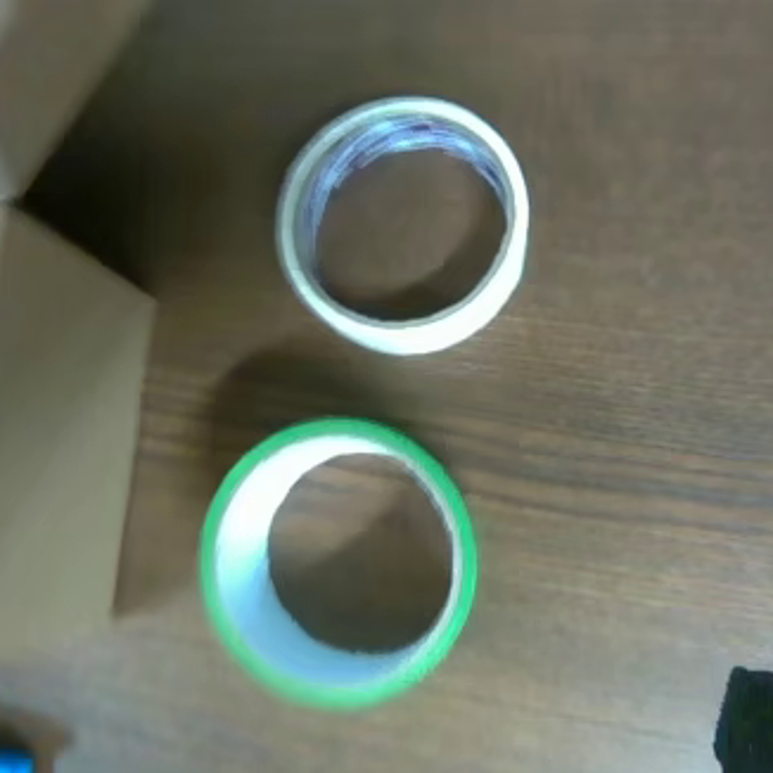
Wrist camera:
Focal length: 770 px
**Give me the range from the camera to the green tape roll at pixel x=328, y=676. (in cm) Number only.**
25.4

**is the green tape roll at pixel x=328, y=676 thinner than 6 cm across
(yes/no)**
No

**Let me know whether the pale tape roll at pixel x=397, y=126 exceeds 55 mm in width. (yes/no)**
Yes

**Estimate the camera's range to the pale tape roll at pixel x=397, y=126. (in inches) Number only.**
11.6

